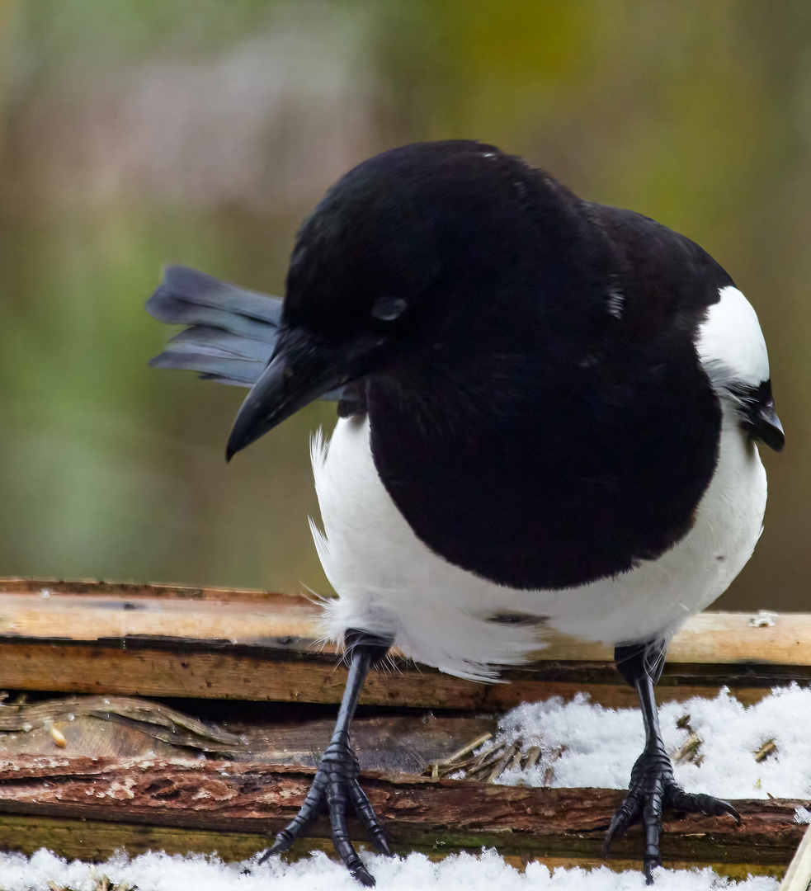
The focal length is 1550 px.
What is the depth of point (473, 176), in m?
0.319
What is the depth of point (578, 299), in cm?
33.1
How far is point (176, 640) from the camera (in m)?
0.409
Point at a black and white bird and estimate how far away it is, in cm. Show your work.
Position in the image: (501, 430)
Edges: (362, 167), (714, 814)
Span in pixels = sqrt((714 - 362)**2 + (814 - 167)**2) = 737 px
Real span ~ 16.5 cm
Depth = focal length * real span / span in pixels = 1550 * 16.5 / 737 = 34.7 cm
